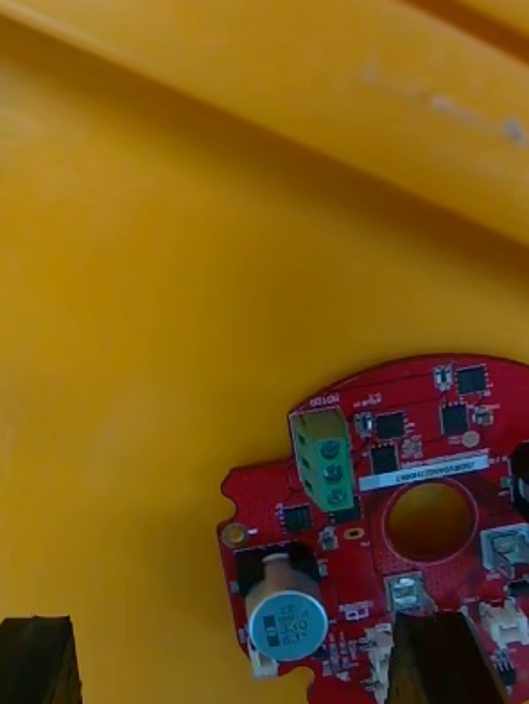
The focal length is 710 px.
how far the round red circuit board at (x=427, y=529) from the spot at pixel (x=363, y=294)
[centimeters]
Approximately 5.7 cm.
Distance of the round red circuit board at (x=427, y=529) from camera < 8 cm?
No.
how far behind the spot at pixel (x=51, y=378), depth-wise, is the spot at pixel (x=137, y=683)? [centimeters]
Approximately 3.7 cm.
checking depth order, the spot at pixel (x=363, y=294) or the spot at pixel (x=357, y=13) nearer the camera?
The spot at pixel (x=357, y=13).
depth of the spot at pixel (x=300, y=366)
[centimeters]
Approximately 14.7 cm.
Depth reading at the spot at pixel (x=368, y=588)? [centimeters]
Approximately 16.0 cm.
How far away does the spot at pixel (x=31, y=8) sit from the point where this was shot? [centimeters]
Approximately 11.4 cm.
